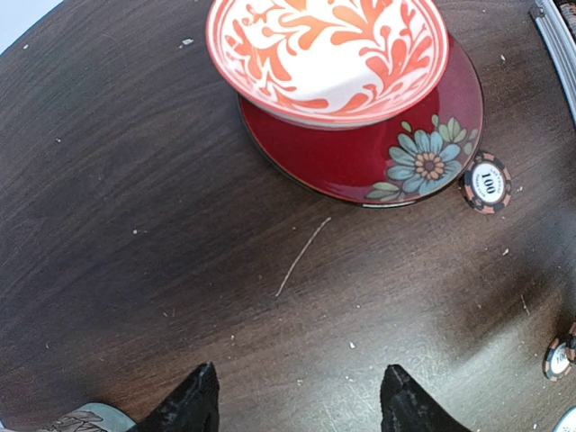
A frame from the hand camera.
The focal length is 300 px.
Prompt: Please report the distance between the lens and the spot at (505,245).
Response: 0.173 m.

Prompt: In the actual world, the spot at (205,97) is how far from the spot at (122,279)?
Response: 0.132 m.

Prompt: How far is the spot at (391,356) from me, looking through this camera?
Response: 0.169 m.

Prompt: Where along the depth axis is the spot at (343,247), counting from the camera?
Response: 0.175 m.

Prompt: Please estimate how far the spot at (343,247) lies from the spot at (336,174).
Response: 0.043 m.

